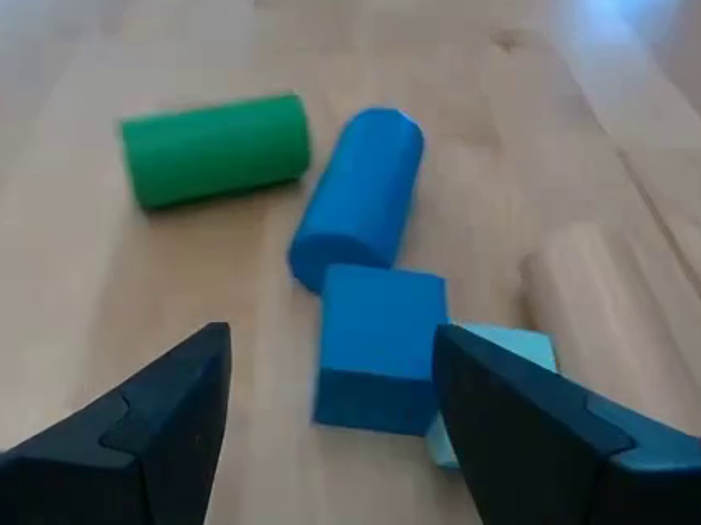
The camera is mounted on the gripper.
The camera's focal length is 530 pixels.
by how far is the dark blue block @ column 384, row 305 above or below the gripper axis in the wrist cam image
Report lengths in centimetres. Up by 0.3 cm.
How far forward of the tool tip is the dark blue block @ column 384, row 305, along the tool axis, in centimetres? 1.8 cm.
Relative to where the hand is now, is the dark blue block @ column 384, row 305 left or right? Right.
